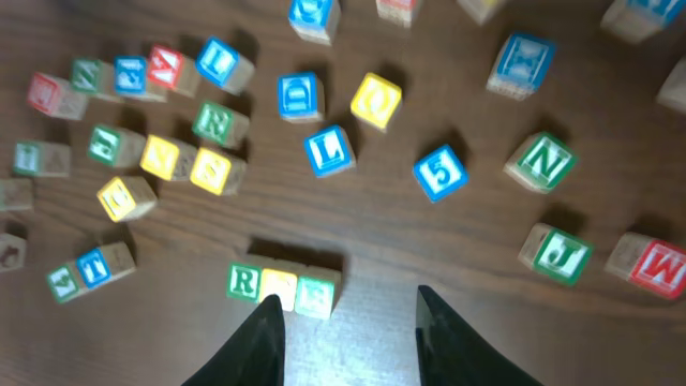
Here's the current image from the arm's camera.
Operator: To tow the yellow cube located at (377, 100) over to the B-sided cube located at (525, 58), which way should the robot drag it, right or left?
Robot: Right.
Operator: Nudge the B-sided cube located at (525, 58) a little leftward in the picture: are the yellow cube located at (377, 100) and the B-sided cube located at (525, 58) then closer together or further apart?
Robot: Closer together.
